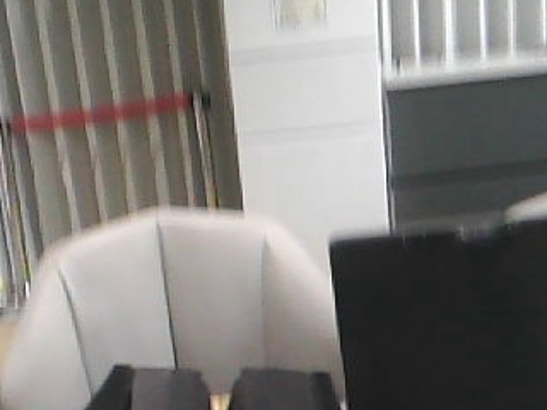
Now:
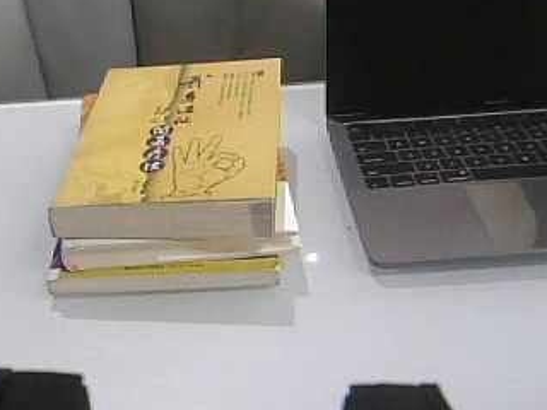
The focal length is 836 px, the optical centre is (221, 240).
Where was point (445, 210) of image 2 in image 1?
out of view
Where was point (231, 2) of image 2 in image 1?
[260, 338]
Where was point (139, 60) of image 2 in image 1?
hidden
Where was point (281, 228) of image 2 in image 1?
out of view
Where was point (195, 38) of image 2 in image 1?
[230, 370]
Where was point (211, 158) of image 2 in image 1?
out of view
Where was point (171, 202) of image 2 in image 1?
out of view
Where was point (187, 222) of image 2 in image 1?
out of view
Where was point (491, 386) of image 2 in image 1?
out of view
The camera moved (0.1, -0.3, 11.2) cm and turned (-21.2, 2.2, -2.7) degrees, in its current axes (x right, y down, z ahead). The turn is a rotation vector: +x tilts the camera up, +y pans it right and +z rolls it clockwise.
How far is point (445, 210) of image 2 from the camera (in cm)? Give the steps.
Same point in image 1: out of view, so can't triangulate
Estimated depth ≈ 60.0 cm
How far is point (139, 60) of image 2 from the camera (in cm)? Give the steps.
Same point in image 1: hidden, so can't triangulate
Estimated depth ≈ 108.2 cm
